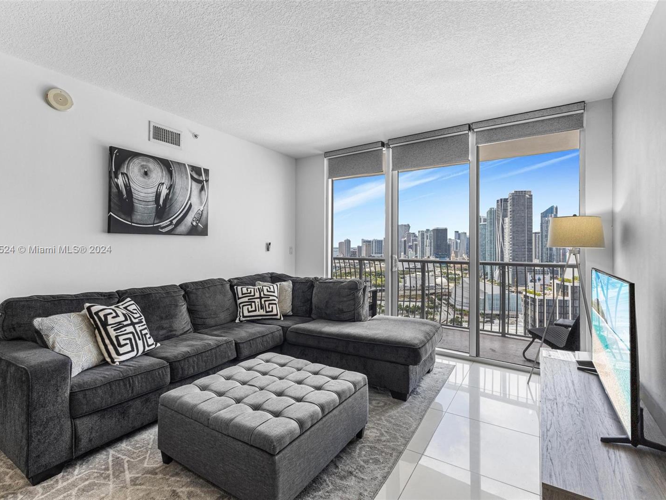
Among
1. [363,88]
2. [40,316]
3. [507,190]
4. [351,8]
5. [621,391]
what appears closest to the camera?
[621,391]

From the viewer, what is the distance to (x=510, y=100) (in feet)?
9.98

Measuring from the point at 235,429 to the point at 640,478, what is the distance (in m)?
1.53

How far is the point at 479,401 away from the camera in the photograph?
2721 mm

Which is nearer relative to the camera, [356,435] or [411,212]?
[356,435]

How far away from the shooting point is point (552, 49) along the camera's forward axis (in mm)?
2255

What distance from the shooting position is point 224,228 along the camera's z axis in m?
3.99

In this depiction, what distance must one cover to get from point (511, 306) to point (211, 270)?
3457mm

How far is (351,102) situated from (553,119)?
1.94 m

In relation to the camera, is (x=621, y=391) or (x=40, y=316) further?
(x=40, y=316)

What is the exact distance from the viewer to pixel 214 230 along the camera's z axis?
387cm

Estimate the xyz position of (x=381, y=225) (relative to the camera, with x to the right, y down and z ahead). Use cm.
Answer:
(63, -32, 442)

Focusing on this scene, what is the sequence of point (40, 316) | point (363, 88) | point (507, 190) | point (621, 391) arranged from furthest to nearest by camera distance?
point (507, 190) → point (363, 88) → point (40, 316) → point (621, 391)

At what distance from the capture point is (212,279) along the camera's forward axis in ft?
11.9

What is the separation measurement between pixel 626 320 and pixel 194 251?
352 cm

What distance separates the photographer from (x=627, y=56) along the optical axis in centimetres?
232

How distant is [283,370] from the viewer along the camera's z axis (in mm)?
2198

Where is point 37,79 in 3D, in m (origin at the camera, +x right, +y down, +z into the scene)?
(-2.15, -1.24, 2.50)

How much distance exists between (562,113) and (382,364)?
2.81 metres

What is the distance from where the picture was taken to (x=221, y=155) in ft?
13.0

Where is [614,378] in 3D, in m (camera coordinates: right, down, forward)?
(1.25, 0.57, 1.50)

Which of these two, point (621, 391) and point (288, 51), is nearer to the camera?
point (621, 391)

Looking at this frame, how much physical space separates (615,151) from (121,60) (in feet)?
12.9
